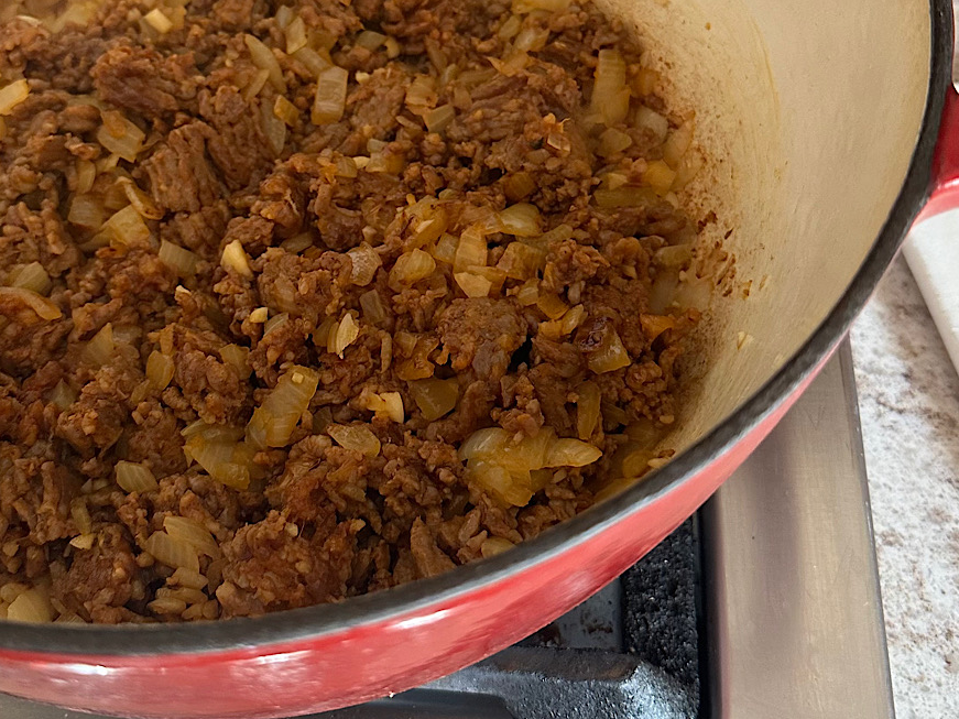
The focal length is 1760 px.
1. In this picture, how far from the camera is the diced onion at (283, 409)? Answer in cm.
37.0 cm
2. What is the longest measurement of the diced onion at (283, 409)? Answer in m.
0.019 m
